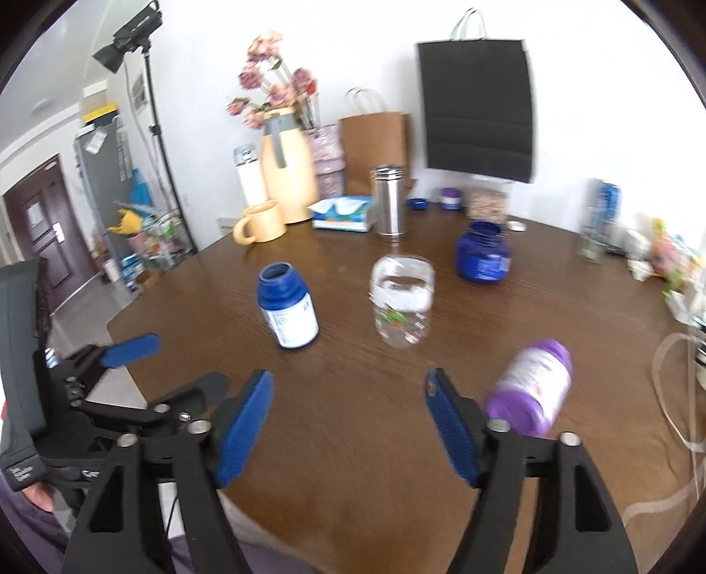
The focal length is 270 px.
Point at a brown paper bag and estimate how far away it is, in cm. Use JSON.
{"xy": [376, 138], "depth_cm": 63.1}
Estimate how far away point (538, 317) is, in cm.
31.5
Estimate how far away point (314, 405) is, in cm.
26.7
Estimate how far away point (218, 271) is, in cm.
53.0
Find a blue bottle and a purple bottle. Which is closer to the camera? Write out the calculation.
Blue bottle: pixel (283, 292), depth ≈ 28.8 cm
Purple bottle: pixel (528, 395), depth ≈ 17.3 cm
Depths: 17.3 < 28.8
Closer: purple bottle
